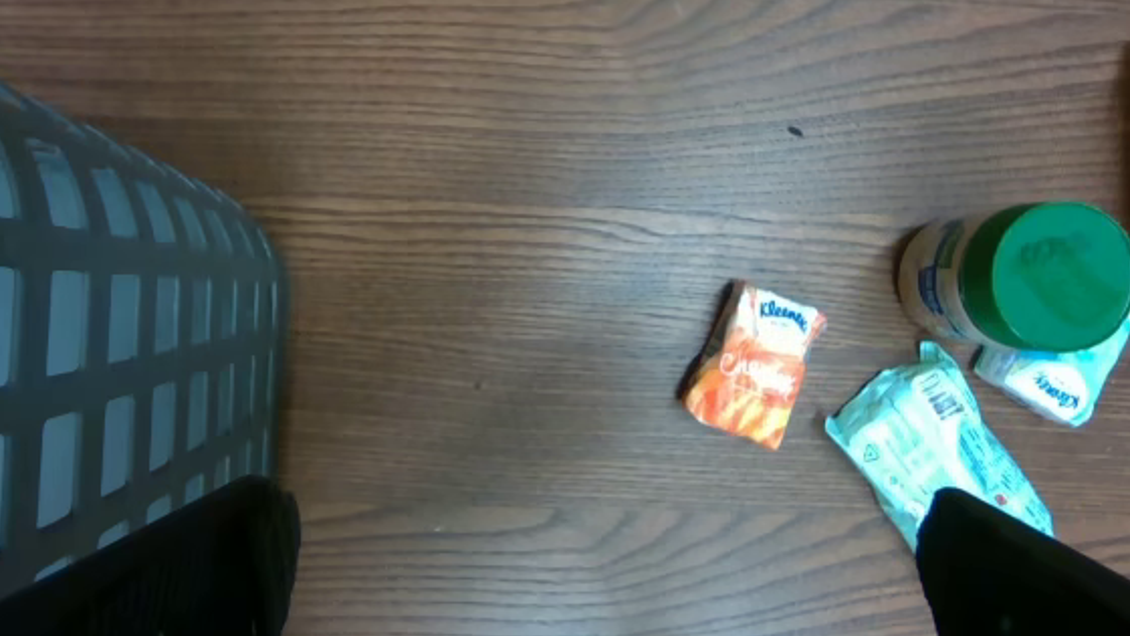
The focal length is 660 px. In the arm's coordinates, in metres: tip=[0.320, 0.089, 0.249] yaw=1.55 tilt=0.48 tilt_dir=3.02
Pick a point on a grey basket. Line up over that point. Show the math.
Grey basket: pixel (124, 279)
Where the gripper would land: (577, 355)
Gap right in the image: about -0.137 m
Gap up in the image: about 0.035 m
Image right, in the arm's axes = (cos(yaw), sin(yaw)) = (cos(1.55), sin(1.55)) = (0.021, 1.000)
Image up, in the arm's axes = (-sin(yaw), cos(yaw)) = (-1.000, 0.021)
Move = gap right * image right + gap up * image up = -0.137 * (0.021, 1.000) + 0.035 * (-1.000, 0.021) = (-0.038, -0.136) m
Goal = tip + move = (0.320, 0.089) + (-0.038, -0.136) = (0.282, -0.047) m
Distance to move = sqrt((-0.038)^2 + (-0.136)^2) = 0.141 m
Lined up before moving (within 0.02 m)? 0.141 >= 0.02, so no
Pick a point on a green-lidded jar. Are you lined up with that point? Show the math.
Green-lidded jar: pixel (1020, 273)
Where the gripper would land: (577, 355)
Gap right in the image: about 0.187 m
Gap up in the image: about 0.043 m
Image right, in the arm's axes = (cos(yaw), sin(yaw)) = (cos(1.55), sin(1.55)) = (0.021, 1.000)
Image up, in the arm's axes = (-sin(yaw), cos(yaw)) = (-1.000, 0.021)
Move = gap right * image right + gap up * image up = 0.187 * (0.021, 1.000) + 0.043 * (-1.000, 0.021) = (-0.039, 0.188) m
Goal = tip + move = (0.320, 0.089) + (-0.039, 0.188) = (0.281, 0.277) m
Distance to move = sqrt((-0.039)^2 + 0.188^2) = 0.192 m
Lined up (within 0.02 m)? 0.192 >= 0.02, so no
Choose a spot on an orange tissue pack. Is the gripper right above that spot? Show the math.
Orange tissue pack: pixel (747, 380)
Where the gripper would land: (577, 355)
Gap right in the image: about 0.084 m
Gap up in the image: about -0.010 m
Image right, in the arm's axes = (cos(yaw), sin(yaw)) = (cos(1.55), sin(1.55)) = (0.021, 1.000)
Image up, in the arm's axes = (-sin(yaw), cos(yaw)) = (-1.000, 0.021)
Move = gap right * image right + gap up * image up = 0.084 * (0.021, 1.000) + (-0.010) * (-1.000, 0.021) = (0.012, 0.084) m
Goal = tip + move = (0.320, 0.089) + (0.012, 0.084) = (0.332, 0.173) m
Distance to move = sqrt(0.012^2 + 0.084^2) = 0.085 m
Lined up (within 0.02 m)? 0.085 >= 0.02, so no
